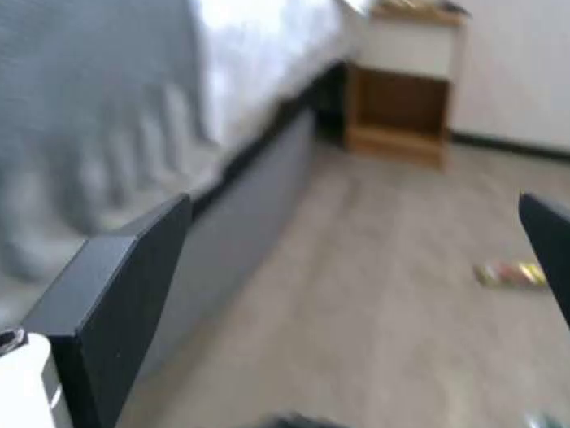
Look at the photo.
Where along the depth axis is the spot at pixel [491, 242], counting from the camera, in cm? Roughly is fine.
about 111 cm
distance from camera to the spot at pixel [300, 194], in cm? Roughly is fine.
about 130 cm
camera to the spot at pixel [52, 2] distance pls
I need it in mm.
about 386 mm
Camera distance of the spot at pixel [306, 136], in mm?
about 1331 mm
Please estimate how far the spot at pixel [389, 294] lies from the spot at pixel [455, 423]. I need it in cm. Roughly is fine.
about 30 cm
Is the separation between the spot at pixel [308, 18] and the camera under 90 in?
yes
